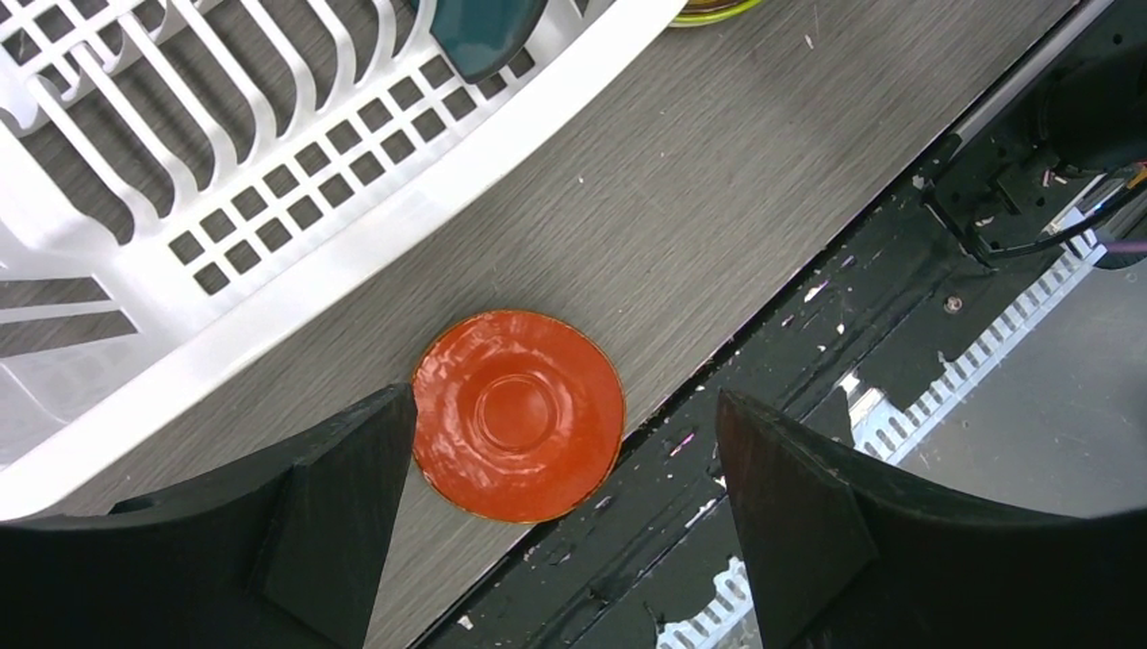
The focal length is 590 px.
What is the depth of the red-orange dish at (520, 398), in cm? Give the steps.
Actual size ≈ 11.7 cm
Edge pixels: (518, 311), (518, 522)
Apparent size = 522 - 311 = 211 px
Distance from the camera = focal length * actual size / apparent size = 590 * 11.7 / 211 = 32.7 cm
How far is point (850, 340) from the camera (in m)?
0.358
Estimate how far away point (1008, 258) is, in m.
0.358
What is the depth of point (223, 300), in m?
0.306
